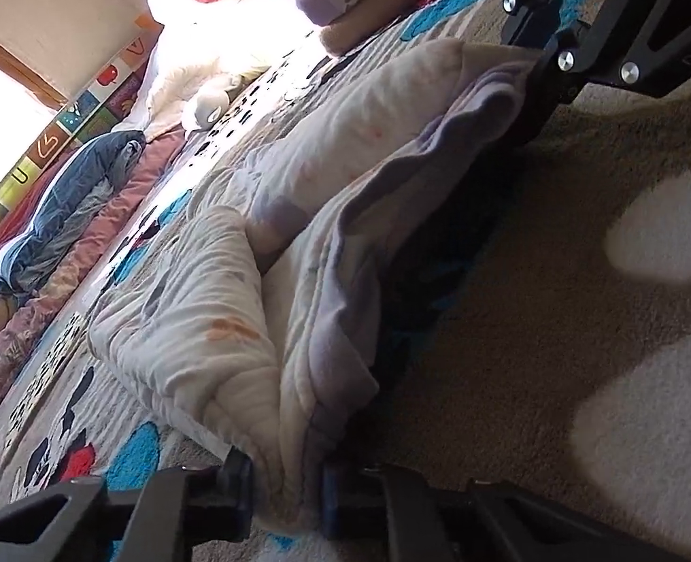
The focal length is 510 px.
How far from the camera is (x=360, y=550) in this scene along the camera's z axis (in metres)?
0.117

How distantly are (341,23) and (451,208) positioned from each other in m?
0.451

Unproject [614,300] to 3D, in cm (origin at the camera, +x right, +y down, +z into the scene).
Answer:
(7.1, 0.4, 12.1)

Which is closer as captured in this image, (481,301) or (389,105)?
(481,301)

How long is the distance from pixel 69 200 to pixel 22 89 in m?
0.724

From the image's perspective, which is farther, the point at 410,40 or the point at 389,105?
the point at 410,40

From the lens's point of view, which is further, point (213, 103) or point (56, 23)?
point (56, 23)

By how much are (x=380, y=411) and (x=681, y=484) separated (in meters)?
0.093

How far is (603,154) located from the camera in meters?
0.157

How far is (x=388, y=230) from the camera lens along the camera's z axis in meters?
0.138

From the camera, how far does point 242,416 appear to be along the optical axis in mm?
121

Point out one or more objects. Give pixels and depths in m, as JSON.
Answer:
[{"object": "cartoon blanket", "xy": [122, 468], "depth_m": 0.251}]

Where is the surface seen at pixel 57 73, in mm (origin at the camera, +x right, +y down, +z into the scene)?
(-1035, -802, 1558)

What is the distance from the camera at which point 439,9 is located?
1.377 ft

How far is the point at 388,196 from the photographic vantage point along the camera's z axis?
0.139 metres

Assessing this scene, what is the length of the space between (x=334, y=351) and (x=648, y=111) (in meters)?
0.141

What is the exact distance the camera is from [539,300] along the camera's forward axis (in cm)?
13.9

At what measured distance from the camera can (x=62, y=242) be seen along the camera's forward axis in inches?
46.14
